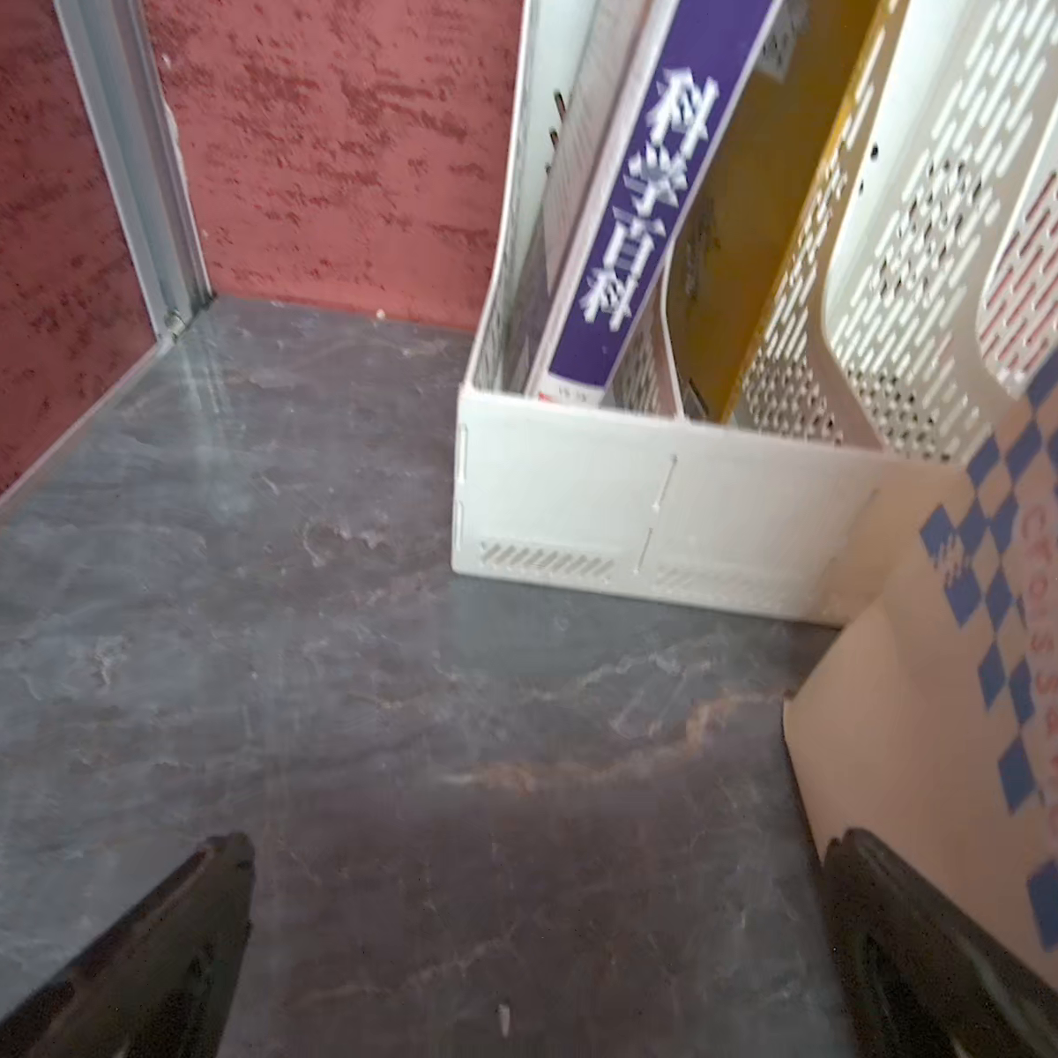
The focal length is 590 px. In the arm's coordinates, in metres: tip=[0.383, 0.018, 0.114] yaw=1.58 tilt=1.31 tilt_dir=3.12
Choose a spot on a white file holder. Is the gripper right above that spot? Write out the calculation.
White file holder: pixel (614, 512)
Where the gripper would land: (488, 1013)
Error right in the picture ≈ 0.037 m
Error up in the picture ≈ 0.147 m
Picture right, in the arm's axes = (cos(yaw), sin(yaw)) = (cos(1.58), sin(1.58)) = (-0.009, 1.000)
Picture up, in the arm's axes = (-sin(yaw), cos(yaw)) = (-1.000, -0.009)
Move = error right × picture right + error up × picture up = 0.037 × (-0.009, 1.000) + 0.147 × (-1.000, -0.009) = (-0.147, 0.036) m
Target = tip + move = (0.383, 0.018) + (-0.147, 0.036) = (0.236, 0.054) m
Distance to move = √((-0.147)² + 0.036²) = 0.151 m
Lined up (within 0.02 m)? 0.151 ≥ 0.02, so no
